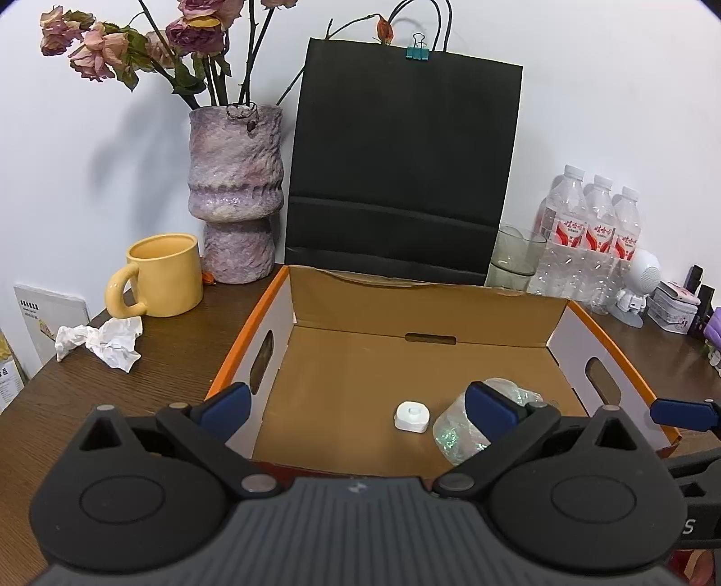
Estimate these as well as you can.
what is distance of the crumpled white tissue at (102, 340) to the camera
Approx. 27.4 centimeters

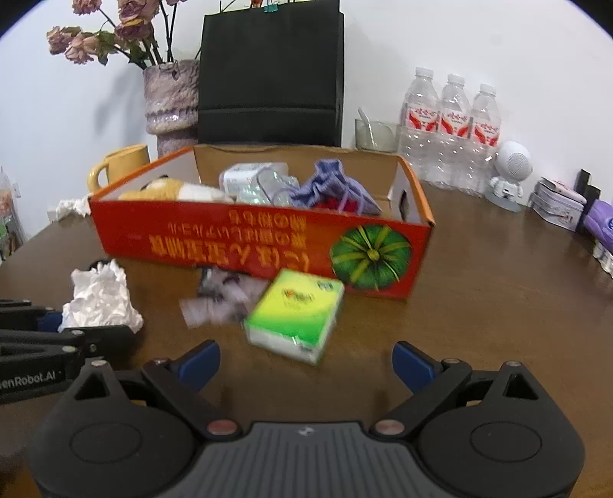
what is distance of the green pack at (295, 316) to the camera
Approx. 18.1 centimeters

